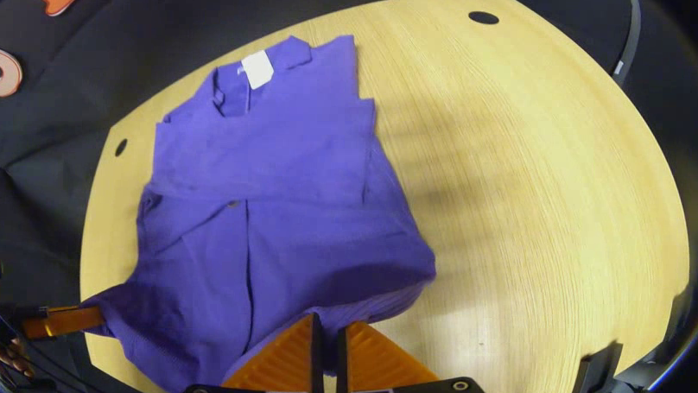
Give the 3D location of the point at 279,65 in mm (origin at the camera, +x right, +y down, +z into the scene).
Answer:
(-109, -249, 403)

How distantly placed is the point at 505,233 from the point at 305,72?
357 mm

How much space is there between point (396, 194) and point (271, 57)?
0.36 meters

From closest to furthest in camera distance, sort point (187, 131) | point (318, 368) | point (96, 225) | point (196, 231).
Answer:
point (318, 368)
point (196, 231)
point (187, 131)
point (96, 225)

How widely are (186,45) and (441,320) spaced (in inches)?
26.36

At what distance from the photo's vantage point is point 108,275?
0.37 m

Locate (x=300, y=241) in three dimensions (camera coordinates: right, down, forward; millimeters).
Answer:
(-47, 50, 266)

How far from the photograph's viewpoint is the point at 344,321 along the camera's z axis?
13.1 cm

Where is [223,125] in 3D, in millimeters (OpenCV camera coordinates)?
(-183, -121, 369)

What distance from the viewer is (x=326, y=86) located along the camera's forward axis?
34.8 cm

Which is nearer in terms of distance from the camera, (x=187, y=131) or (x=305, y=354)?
(x=305, y=354)

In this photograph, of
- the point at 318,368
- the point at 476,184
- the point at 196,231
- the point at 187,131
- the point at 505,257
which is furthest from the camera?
the point at 187,131

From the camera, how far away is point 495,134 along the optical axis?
27.4 centimetres

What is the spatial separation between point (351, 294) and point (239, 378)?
16.9 cm

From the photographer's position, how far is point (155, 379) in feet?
0.65

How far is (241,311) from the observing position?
0.798 ft

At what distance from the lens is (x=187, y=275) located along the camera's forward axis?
0.28 m

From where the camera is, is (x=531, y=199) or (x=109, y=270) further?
(x=109, y=270)

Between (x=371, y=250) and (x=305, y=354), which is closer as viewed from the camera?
(x=305, y=354)

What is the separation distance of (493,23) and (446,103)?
0.26 m

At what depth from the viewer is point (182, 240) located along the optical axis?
30.1 centimetres

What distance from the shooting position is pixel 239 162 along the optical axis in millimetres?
319

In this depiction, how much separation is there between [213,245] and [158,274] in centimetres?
11.3
